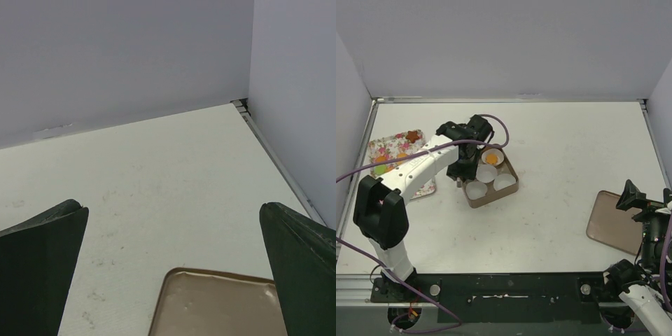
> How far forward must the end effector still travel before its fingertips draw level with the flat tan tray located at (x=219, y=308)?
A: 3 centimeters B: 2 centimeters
A
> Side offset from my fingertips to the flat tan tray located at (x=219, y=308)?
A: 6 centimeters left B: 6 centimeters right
B
